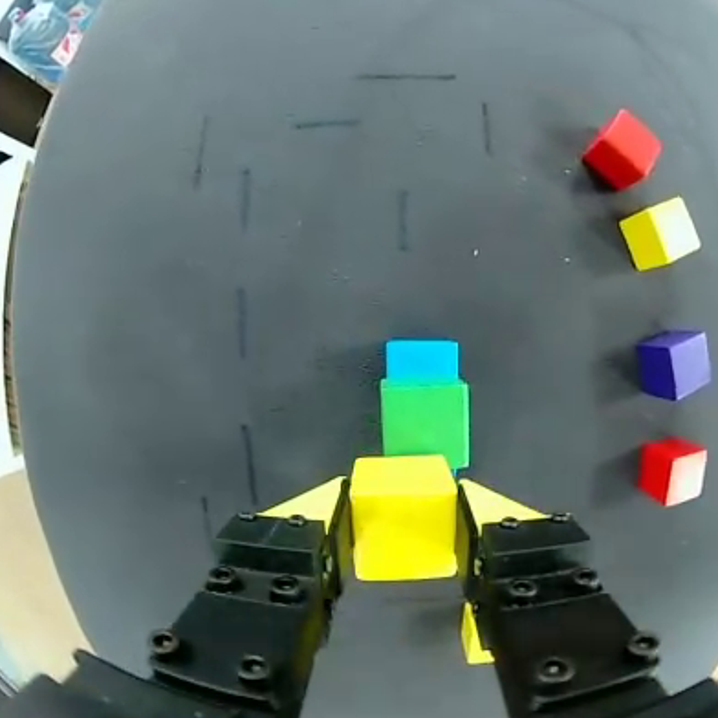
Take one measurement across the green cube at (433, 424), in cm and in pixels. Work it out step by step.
True size ≈ 2.9 cm
Endpoints: (383, 424), (467, 424)
Apparent size = 467 - 383 = 84 px
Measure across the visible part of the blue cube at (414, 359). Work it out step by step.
True size ≈ 3.0 cm
Endpoints: (385, 359), (458, 359)
Apparent size = 458 - 385 = 73 px
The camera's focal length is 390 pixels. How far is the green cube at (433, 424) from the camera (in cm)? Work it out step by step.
Depth = focal length × true size / apparent size = 390 × 2.9 / 84 = 13.5 cm
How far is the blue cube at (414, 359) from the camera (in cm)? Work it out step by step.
Depth = focal length × true size / apparent size = 390 × 3.0 / 73 = 16.0 cm
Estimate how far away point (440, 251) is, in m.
0.187
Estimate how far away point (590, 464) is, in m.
0.191
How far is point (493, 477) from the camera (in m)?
0.190
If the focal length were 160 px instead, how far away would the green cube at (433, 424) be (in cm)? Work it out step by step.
Depth = focal length × true size / apparent size = 160 × 2.9 / 84 = 5.5 cm
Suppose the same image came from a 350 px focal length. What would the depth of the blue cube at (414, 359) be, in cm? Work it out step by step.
Depth = focal length × true size / apparent size = 350 × 3.0 / 73 = 14.4 cm
